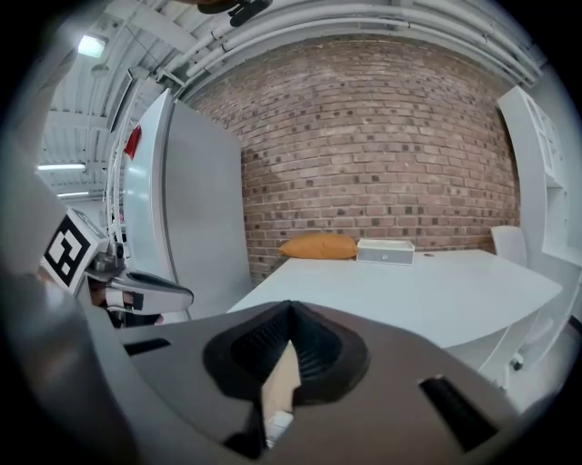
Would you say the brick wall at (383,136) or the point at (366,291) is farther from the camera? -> the brick wall at (383,136)
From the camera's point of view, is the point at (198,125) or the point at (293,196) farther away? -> the point at (293,196)
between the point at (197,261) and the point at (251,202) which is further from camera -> the point at (251,202)
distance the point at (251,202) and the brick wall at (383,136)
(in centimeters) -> approx. 91.4 centimetres
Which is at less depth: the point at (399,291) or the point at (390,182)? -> the point at (399,291)
